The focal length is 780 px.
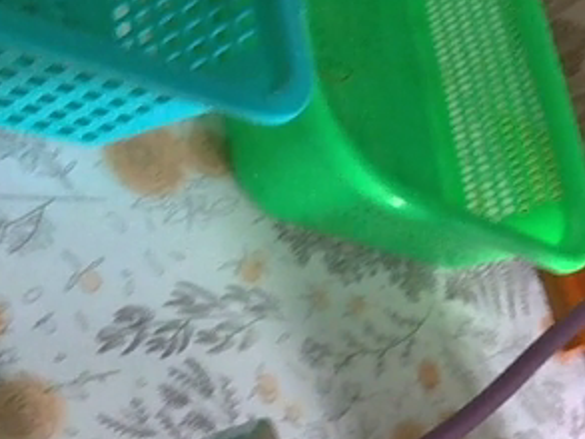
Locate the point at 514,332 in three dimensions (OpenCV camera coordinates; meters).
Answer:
(0.164, 0.084, 0.557)

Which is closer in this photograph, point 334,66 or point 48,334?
point 48,334

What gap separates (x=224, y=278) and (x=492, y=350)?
0.226 m

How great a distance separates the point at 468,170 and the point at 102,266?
30.3 centimetres

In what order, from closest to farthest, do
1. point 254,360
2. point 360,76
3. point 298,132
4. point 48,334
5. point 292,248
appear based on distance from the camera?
point 48,334, point 298,132, point 254,360, point 292,248, point 360,76

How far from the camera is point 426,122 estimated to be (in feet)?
1.919

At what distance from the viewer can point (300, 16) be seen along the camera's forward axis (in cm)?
34.5

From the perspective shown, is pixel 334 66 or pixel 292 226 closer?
pixel 292 226

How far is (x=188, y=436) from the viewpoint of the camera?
0.347 meters

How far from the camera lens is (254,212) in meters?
0.432

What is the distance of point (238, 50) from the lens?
1.139 ft

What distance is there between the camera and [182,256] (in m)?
0.388

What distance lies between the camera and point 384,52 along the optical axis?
23.00 inches

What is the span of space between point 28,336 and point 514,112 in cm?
37.4

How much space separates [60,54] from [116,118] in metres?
0.087

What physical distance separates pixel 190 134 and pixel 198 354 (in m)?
0.120

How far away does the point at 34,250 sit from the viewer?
33.9 cm

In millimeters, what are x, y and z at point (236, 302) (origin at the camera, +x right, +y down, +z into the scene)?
(-27, 42, 397)

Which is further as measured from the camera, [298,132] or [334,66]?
[334,66]

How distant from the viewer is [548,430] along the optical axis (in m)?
0.535

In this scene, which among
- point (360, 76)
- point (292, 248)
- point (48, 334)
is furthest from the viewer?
point (360, 76)

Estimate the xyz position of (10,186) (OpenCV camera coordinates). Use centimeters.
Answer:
(-11.4, -1.3, 34.5)

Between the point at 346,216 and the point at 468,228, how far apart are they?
6.5cm
